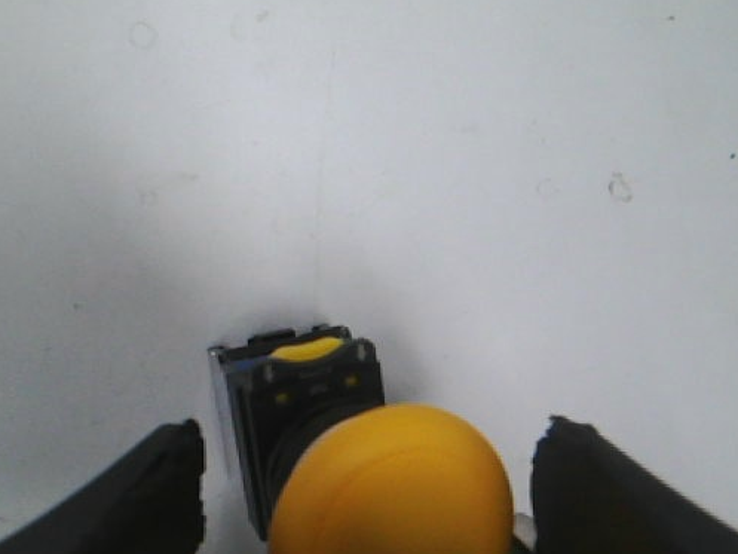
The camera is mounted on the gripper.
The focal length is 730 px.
Where is the yellow button @ 391,530 left-right relative to the gripper fingers, and how far?
Right: 0.3 centimeters.
